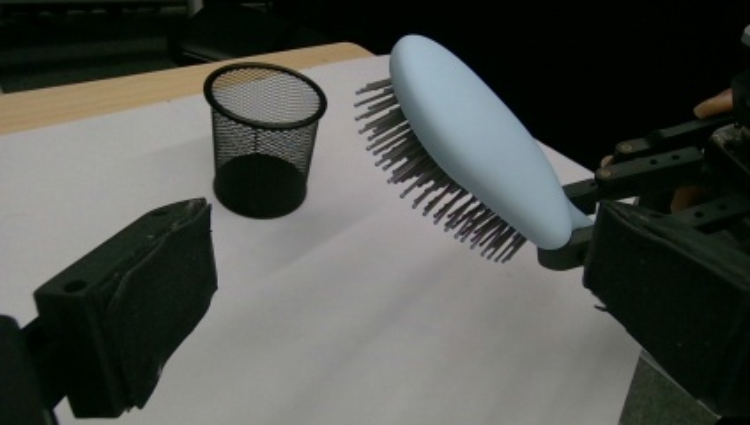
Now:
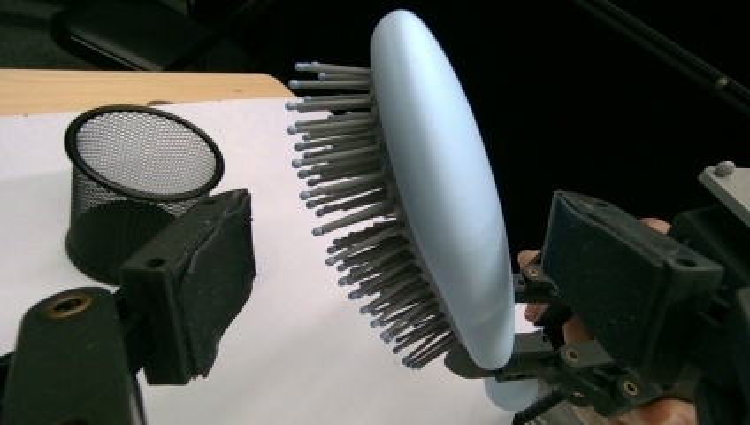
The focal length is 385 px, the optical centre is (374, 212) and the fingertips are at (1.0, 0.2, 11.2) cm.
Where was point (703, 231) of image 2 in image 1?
out of view
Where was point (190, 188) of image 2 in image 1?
[302, 118]
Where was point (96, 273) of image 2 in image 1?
[239, 207]
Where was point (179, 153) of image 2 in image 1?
[290, 94]
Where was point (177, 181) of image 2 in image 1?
[292, 114]
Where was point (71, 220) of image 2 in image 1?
[215, 169]
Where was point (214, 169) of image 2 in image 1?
[319, 103]
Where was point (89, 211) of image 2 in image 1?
[226, 163]
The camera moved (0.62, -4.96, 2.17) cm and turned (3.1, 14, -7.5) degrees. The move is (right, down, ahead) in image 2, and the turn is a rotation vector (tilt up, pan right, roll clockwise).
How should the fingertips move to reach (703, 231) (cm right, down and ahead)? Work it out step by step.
In image 1: out of view, so can't triangulate
Estimated depth ~ 15.6 cm
Right of the camera ~ 13.5 cm
Down from the camera ~ 0.7 cm
From the fingertips = (right, down, depth) - fingertips = (13.5, 0.7, 15.6) - (1.0, 0.2, 11.2) = (12.5, 0.5, 4.4) cm
Between the fingers? no
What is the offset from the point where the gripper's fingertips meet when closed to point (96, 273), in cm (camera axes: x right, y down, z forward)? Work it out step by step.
In image 1: (239, 207)
Lens distortion: small
Without the rotation = (239, 207) rotated by (-3.1, -14, 7.5) degrees = (122, 202)
Parallax in y = 202 - 273 = -71 px
Pixels from centre = 202 - 212 = -10 px
Depth = (focal length * move down - pixels from centre * move ahead) / parallax = (385 * (-4.96) - (-10) * 2.17) / (-71) = (-1909.6 - (-21.7)) / (-71) = -1887.9 / (-71) = 26.6 cm
Right of the camera ~ -19.4 cm
Down from the camera ~ 4.2 cm
From the fingertips = (right, down, depth) - fingertips = (-19.4, 4.2, 26.6) - (1.0, 0.2, 11.2) = (-20.4, 4.0, 15.4) cm
Between the fingers? no
